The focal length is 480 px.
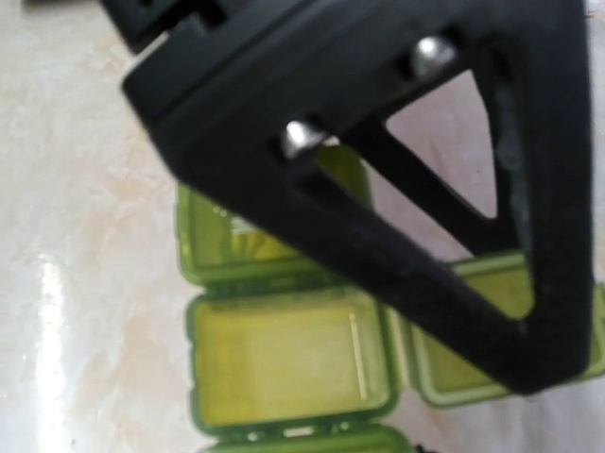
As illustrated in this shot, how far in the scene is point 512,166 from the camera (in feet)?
0.236

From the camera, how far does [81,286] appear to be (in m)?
0.207

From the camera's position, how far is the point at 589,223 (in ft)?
0.219

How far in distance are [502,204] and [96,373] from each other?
0.170 metres

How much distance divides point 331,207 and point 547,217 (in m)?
0.033

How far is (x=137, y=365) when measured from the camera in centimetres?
19.3

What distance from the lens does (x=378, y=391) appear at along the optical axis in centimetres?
8.1

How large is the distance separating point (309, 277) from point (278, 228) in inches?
0.80

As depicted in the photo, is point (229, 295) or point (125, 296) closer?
point (229, 295)

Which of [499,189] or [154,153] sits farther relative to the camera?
[154,153]

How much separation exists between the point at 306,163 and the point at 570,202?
0.131ft

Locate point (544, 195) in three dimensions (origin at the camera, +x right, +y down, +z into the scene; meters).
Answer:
(0.036, -0.005, 0.065)

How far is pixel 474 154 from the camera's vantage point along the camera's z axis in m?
0.268

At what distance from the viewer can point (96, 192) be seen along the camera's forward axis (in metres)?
0.231

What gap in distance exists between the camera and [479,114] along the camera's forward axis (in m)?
0.284

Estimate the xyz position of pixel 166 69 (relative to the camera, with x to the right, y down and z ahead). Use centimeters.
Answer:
(-1.8, -2.2, 6.4)

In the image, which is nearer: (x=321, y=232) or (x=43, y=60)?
(x=321, y=232)
